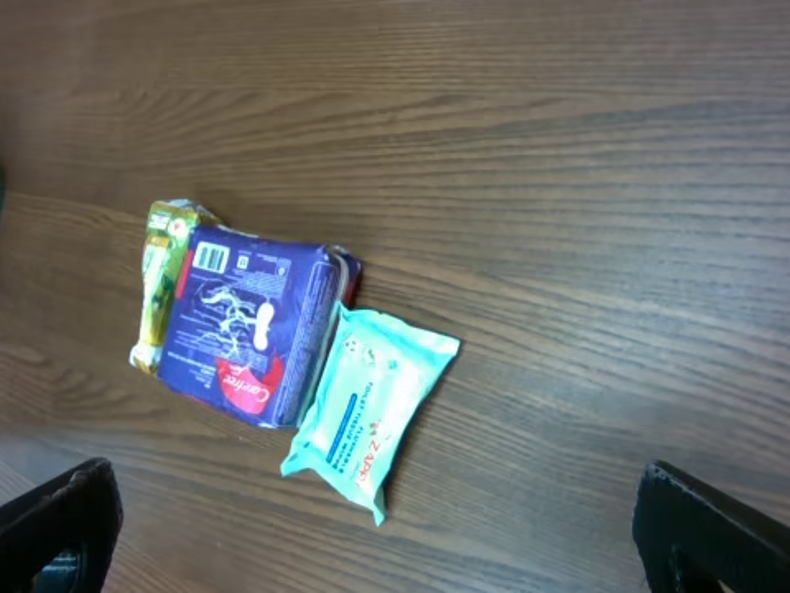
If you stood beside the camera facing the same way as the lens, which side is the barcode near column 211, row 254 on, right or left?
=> Left.
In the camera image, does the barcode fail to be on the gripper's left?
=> No.
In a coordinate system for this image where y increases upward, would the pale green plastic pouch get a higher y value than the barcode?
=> No.
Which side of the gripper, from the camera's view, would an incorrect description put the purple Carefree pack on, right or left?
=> Right.
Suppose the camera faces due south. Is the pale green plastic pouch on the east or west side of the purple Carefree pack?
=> West.
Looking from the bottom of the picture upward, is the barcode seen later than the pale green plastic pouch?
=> Yes.
